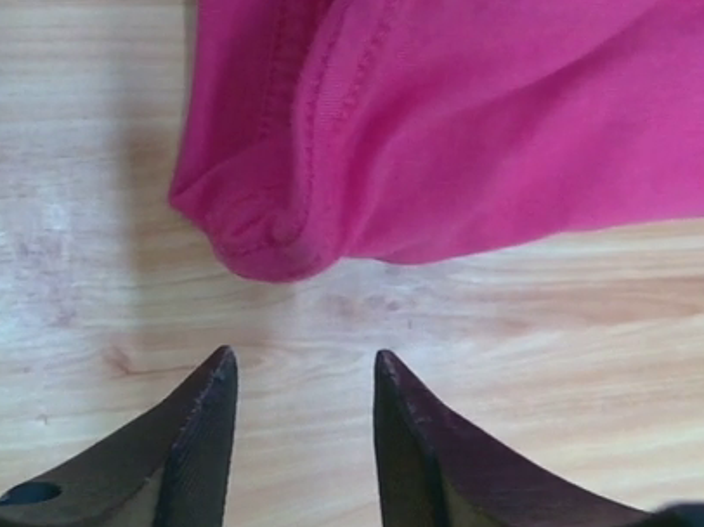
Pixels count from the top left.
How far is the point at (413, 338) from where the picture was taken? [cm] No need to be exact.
20 centimetres

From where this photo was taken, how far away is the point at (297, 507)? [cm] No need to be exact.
20 centimetres

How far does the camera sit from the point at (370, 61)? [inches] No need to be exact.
6 inches

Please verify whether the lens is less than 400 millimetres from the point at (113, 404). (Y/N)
Y

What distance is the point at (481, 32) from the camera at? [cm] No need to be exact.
14 centimetres

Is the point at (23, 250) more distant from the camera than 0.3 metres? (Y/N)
N

